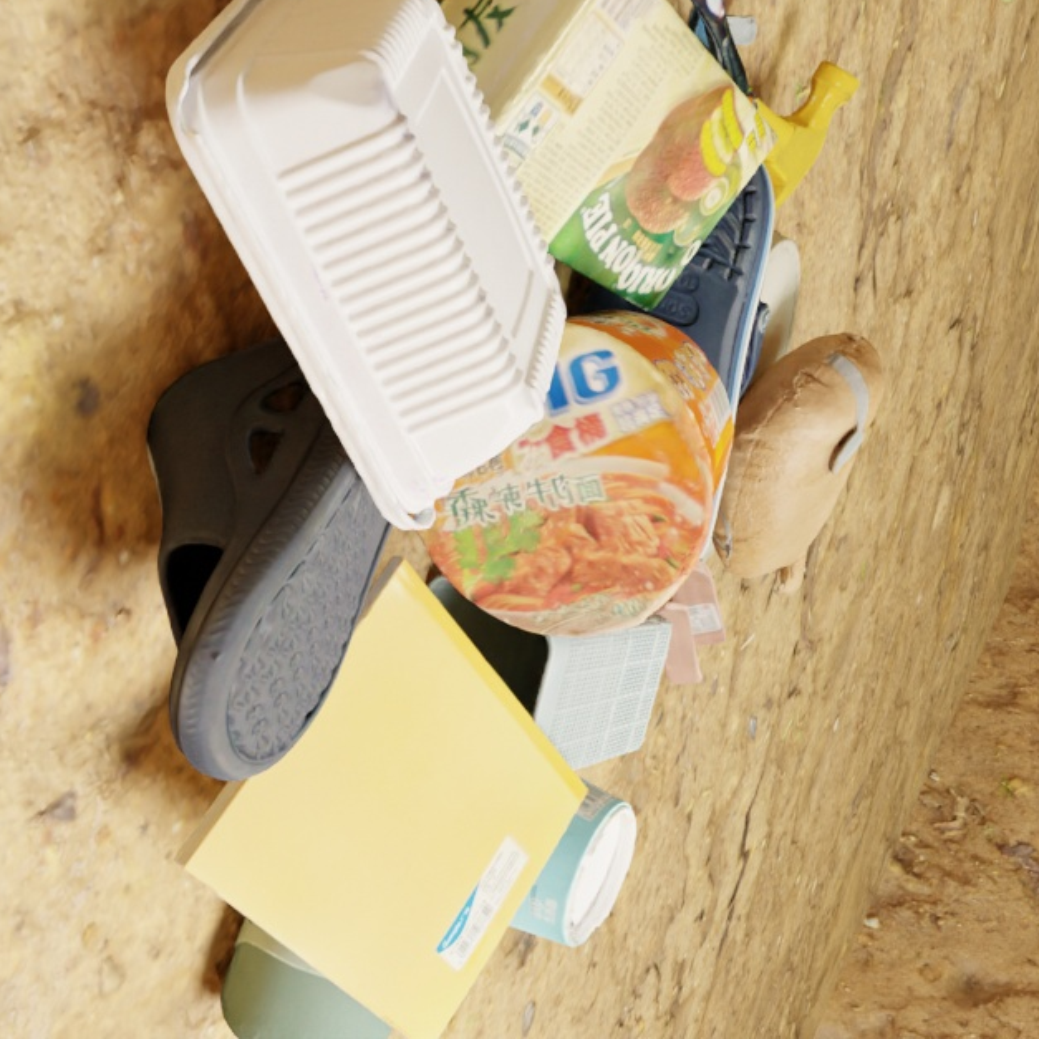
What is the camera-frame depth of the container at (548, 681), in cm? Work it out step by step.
Edges: (430, 587), (670, 632)
Real size parallel to the image plane ≈ 12.8 cm
Size in the image = sqrt((670 - 430)^2 + (632 - 587)^2) = 244 px
Focal length ≈ 1520 px
Depth = focal length * real size / size in the image = 1520 * 12.8 / 244 = 79.7 cm
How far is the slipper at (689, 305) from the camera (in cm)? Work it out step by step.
Edges: (572, 313), (766, 176)
Real size parallel to the image plane ≈ 13.3 cm
Size in the image = sqrt((766 - 572)^2 + (313 - 176)^2) = 237 px
Depth = focal length * real size / size in the image = 1520 * 13.3 / 237 = 85.3 cm
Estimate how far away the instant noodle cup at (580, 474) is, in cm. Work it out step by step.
Edges: (699, 346), (505, 623)
Real size parallel to the image plane ≈ 16.4 cm
Size in the image = sqrt((699 - 505)^2 + (623 - 346)^2) = 338 px
Depth = focal length * real size / size in the image = 1520 * 16.4 / 338 = 73.8 cm
